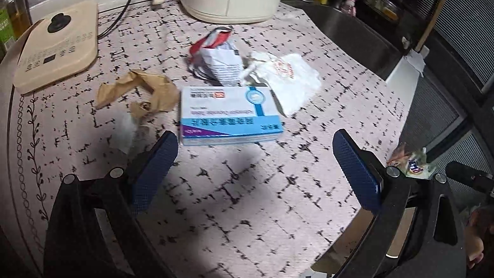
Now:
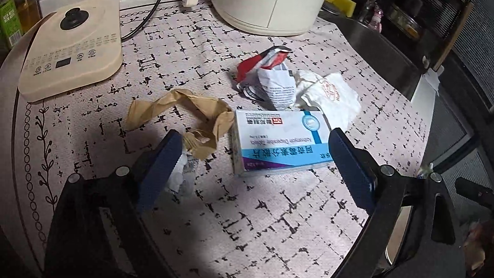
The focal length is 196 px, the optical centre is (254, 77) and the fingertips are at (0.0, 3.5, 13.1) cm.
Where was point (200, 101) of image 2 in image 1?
[150, 79]
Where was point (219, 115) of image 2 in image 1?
[161, 87]
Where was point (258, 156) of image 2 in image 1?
[197, 124]
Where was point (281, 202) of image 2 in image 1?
[223, 171]
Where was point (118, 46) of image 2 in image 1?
[94, 41]
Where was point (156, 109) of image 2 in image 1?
[119, 89]
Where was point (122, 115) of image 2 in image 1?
[94, 97]
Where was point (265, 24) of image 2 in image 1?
[224, 13]
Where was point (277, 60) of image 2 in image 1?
[219, 40]
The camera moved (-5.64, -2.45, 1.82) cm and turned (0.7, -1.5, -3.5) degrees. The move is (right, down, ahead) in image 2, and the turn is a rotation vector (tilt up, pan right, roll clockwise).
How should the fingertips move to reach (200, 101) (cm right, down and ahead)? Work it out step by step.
Same point in image 1: (150, 79)
Lens distortion: too large to triangulate
Estimated depth ≈ 16.8 cm
Right of the camera = (x - centre x) * depth / focal length = (200 - 254) * 16.8 / 196 = -4.6 cm
Down from the camera = (y - centre y) * depth / focal length = (101 - 77) * 16.8 / 196 = 2.1 cm
From the fingertips = (right, down, depth) - fingertips = (-4.6, 2.1, 16.8) - (0.0, 3.5, 13.1) = (-4.6, -1.4, 3.7) cm
If I closed now, would that point be between the fingertips? no
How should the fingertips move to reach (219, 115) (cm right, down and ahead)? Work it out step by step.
Same point in image 1: (161, 87)
Lens distortion: too large to triangulate
Estimated depth ≈ 16.0 cm
Right of the camera = (x - centre x) * depth / focal length = (219 - 254) * 16.0 / 196 = -2.9 cm
Down from the camera = (y - centre y) * depth / focal length = (115 - 77) * 16.0 / 196 = 3.1 cm
From the fingertips = (right, down, depth) - fingertips = (-2.9, 3.1, 16.0) - (0.0, 3.5, 13.1) = (-2.9, -0.4, 2.9) cm
If I closed now, would that point be between the fingertips? no
